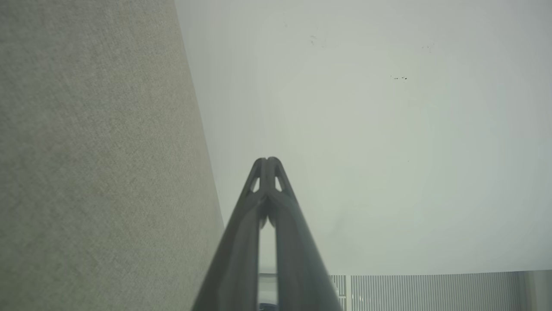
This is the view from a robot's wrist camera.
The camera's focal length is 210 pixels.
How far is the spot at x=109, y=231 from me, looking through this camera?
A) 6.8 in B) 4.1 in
A)

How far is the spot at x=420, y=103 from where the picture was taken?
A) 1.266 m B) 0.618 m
B)

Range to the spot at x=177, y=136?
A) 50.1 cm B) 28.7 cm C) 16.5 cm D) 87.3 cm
B)

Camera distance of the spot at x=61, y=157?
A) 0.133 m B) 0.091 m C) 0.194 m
A)

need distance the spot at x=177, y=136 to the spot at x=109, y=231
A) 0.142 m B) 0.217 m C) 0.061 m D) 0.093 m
A)

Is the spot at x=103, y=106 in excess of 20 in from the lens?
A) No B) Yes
A)

